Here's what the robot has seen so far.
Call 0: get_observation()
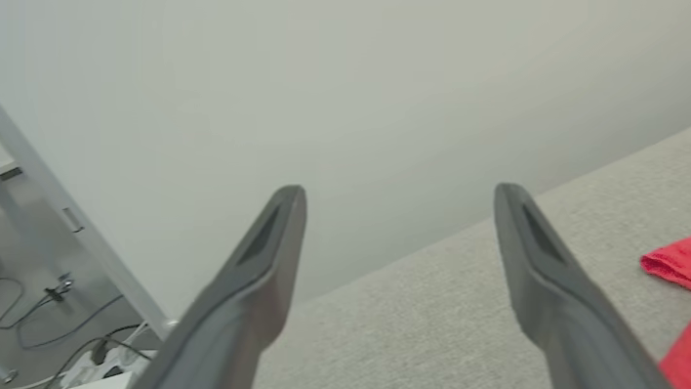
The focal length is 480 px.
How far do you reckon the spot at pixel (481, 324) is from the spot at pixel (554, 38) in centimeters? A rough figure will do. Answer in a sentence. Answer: They're about 40 cm apart.
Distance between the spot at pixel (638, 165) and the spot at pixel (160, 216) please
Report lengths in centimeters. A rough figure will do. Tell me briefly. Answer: Straight line: 55 cm.
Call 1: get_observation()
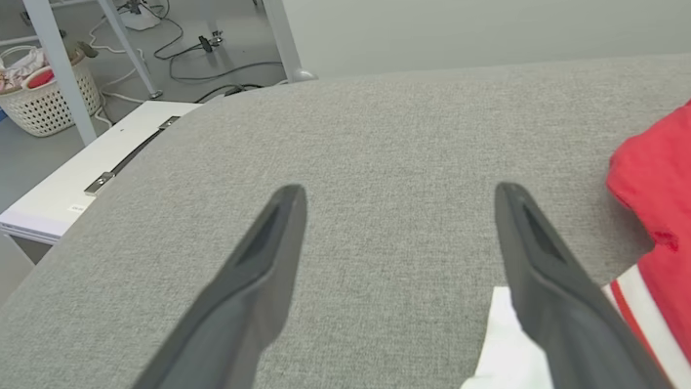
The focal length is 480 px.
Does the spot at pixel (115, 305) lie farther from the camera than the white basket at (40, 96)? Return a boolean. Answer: False
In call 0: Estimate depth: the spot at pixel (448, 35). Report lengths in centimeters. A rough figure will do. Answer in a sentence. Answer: The depth is 55 cm.
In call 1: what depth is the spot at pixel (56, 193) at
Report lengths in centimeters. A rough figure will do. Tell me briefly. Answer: Depth: 73 cm.
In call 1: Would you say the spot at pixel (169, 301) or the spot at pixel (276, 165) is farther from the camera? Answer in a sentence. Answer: That would be the spot at pixel (276, 165).
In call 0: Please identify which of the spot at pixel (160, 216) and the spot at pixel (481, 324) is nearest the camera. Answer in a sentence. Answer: The closer one is the spot at pixel (481, 324).
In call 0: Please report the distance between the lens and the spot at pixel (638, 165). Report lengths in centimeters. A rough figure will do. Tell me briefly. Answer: Maybe 43 cm.
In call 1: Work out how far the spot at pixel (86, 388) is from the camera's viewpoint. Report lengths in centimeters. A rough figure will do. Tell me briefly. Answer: Close to 23 cm.
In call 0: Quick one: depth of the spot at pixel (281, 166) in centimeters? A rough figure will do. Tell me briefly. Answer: Estimated at 61 cm.
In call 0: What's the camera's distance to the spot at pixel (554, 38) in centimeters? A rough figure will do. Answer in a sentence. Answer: The camera is 56 cm from the spot at pixel (554, 38).
